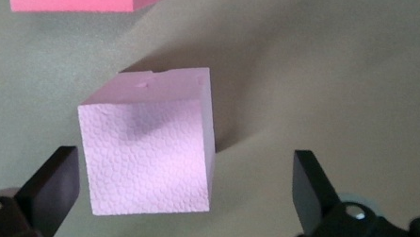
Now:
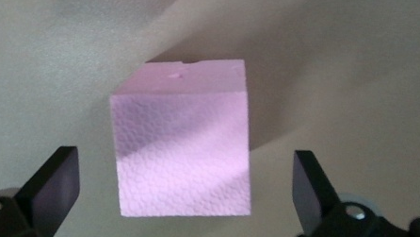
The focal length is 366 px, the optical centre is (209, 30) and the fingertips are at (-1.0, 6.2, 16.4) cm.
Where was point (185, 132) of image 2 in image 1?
[146, 137]
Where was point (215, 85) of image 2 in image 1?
[174, 93]
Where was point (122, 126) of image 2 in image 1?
[90, 134]
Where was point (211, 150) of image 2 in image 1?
[170, 153]
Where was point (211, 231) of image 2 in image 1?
[186, 228]
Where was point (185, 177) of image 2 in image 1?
[149, 178]
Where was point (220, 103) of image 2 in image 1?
[177, 110]
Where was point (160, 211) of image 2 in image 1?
[127, 209]
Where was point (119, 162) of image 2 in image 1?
[88, 166]
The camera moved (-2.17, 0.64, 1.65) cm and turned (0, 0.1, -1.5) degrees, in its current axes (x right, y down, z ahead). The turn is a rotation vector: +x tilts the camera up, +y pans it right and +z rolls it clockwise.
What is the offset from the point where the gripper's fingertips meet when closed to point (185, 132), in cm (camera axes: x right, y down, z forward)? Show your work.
Same point in image 1: (146, 137)
Lens distortion: small
With the camera's turn undone = (146, 137) rotated by (0, -0.1, 1.5) degrees = (143, 135)
Disparity in x = 143 − 185 = -42 px
Pixels from centre = 143 − 209 = -66 px
Depth = (focal length × move right − pixels from centre × move ahead) / disparity = (366 × (-2.17) − (-66) × 1.65) / (-42) = (-794.22 − (-108.9)) / (-42) = -685.32 / (-42) = 16.3 cm
Right of the camera = (x − centre x) × depth / focal length = (185 − 209) × 16.3 / 366 = -1.1 cm
Down from the camera = (y − centre y) × depth / focal length = (132 − 30) × 16.3 / 366 = 4.5 cm
Offset = (right, down, depth) − fingertips = (-1.1, 4.5, 16.3) − (-1.0, 6.2, 16.4) = (-0.1, -1.7, -0.1) cm
Would the fingertips close on that exact spot? maybe
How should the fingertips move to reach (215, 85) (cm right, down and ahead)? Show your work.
Same point in image 1: (174, 93)
Lens distortion: small
With the camera's turn undone = (174, 93) rotated by (0, -0.1, 1.5) degrees = (172, 92)
Disparity in x = 172 − 215 = -43 px
Pixels from centre = 172 − 209 = -37 px
Depth = (focal length × move right − pixels from centre × move ahead) / disparity = (366 × (-2.17) − (-37) × 1.65) / (-43) = (-794.22 − (-61.05)) / (-43) = -733.17 / (-43) = 17.1 cm
Right of the camera = (x − centre x) × depth / focal length = (215 − 209) × 17.1 / 366 = 0.3 cm
Down from the camera = (y − centre y) × depth / focal length = (85 − 30) × 17.1 / 366 = 2.6 cm
Offset = (right, down, depth) − fingertips = (0.3, 2.6, 17.1) − (-1.0, 6.2, 16.4) = (1.3, -3.6, 0.7) cm
Would the fingertips close on that exact spot? no
